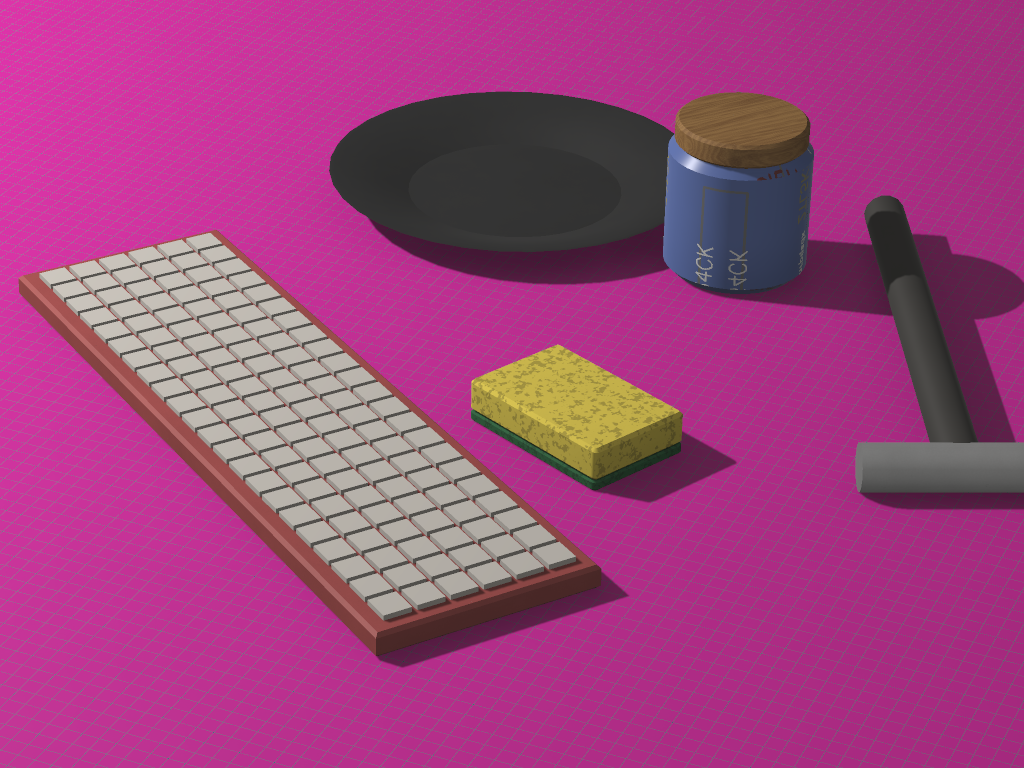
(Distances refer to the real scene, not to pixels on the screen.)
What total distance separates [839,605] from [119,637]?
0.360 metres

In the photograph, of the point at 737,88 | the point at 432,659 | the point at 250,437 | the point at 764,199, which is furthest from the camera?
the point at 737,88

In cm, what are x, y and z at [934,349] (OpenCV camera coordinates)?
(23.7, -1.9, 179.0)

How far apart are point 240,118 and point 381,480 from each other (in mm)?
498

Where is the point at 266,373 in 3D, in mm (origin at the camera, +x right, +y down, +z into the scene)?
(-136, -6, 1766)

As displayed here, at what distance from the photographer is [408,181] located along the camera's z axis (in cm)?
201.4

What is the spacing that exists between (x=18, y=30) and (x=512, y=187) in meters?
0.422

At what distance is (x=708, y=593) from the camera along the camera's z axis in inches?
63.47

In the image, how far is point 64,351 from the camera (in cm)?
181.9

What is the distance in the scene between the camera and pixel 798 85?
2.168 meters

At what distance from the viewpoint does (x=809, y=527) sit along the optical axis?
1670 mm

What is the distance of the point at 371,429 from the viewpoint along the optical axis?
1715 mm

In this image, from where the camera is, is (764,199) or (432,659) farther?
(764,199)

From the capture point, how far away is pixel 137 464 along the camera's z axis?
1711 millimetres

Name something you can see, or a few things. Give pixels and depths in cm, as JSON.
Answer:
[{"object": "sponge", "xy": [576, 416], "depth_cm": 171.5}, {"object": "plate", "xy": [507, 171], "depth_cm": 203.0}]

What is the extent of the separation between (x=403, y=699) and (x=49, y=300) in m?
0.432

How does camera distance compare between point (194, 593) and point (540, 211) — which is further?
point (540, 211)

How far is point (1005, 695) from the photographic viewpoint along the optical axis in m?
1.539
